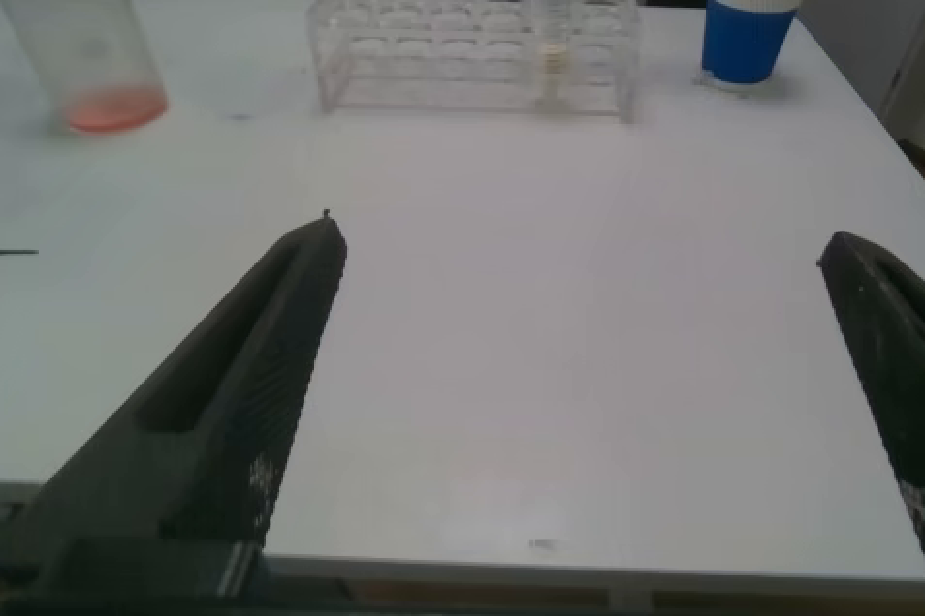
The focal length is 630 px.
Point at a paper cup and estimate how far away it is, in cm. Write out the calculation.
Pixel: (753, 6)
Edge pixels: (706, 20), (788, 25)
Apparent size = √((788 - 706)² + (25 - 20)²) = 82 px
True size ≈ 6.2 cm
Depth = focal length · true size / apparent size = 630 · 6.2 / 82 = 47.6 cm
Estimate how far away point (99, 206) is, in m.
0.390
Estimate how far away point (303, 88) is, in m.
0.508
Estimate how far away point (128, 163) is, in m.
0.425
